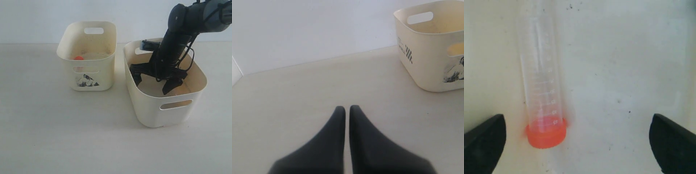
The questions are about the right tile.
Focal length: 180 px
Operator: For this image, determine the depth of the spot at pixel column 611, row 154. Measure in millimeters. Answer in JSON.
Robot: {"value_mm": 159}
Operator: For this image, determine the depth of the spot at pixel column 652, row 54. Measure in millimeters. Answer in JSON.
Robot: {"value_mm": 127}
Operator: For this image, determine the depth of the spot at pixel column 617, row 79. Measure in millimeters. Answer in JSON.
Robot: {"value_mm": 138}
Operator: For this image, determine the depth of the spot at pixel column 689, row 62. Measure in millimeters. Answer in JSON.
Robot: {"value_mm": 122}
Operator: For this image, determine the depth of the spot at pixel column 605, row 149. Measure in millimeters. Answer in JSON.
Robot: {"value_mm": 158}
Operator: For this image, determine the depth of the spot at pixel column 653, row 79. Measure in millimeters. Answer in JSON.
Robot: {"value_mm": 132}
